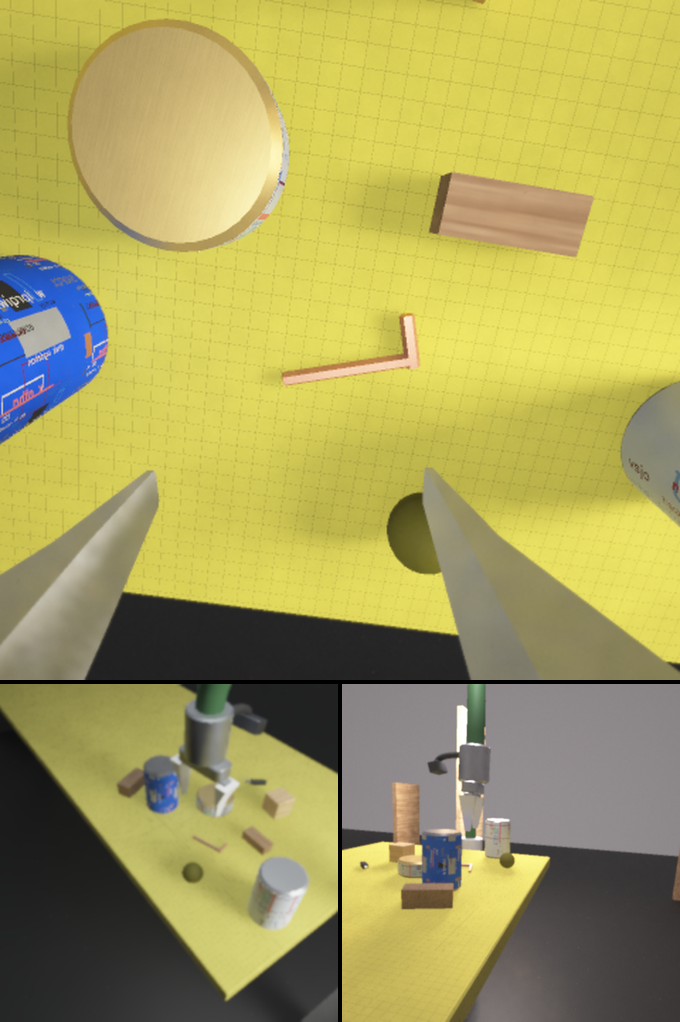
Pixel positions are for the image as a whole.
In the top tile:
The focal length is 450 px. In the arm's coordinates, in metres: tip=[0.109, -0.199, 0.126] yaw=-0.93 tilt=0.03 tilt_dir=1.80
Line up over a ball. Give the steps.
Ball: at (412, 535)
Going straight down, the gripper lands at: (307, 379)
Gap right in the image ≈ 0.052 m
Gap up in the image ≈ -0.071 m
Image right, in the arm's axes = (cos(yaw), sin(yaw)) = (cos(-0.93), sin(-0.93)) = (0.598, -0.802)
Image up, in the arm's axes = (-sin(yaw), cos(yaw)) = (0.802, 0.598)
Move = gap right × image right + gap up × image up = 0.052 × (0.598, -0.802) + (-0.071) × (0.802, 0.598) = (-0.026, -0.084) m
Target = tip + move = (0.109, -0.199) + (-0.026, -0.084) = (0.083, -0.283) m
Length of the move = √((-0.026)² + (-0.084)²) = 0.088 m
Already lined up (within 0.02 m)? 0.088 ≥ 0.02, so no
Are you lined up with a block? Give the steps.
Block: at (510, 215)
Going straight down, the gripper lands at: (307, 379)
Gap right in the image ≈ 0.090 m
Gap up in the image ≈ 0.080 m
Image right, in the arm's axes = (cos(yaw), sin(yaw)) = (cos(-0.93), sin(-0.93)) = (0.598, -0.802)
Image up, in the arm's axes = (-sin(yaw), cos(yaw)) = (0.802, 0.598)
Move = gap right × image right + gap up × image up = 0.090 × (0.598, -0.802) + 0.080 × (0.802, 0.598) = (0.118, -0.024) m
Target = tip + move = (0.109, -0.199) + (0.118, -0.024) = (0.227, -0.223) m
Length of the move = √(0.118² + (-0.024)²) = 0.120 m
Lined up (within 0.02 m)? 0.120 ≥ 0.02, so no
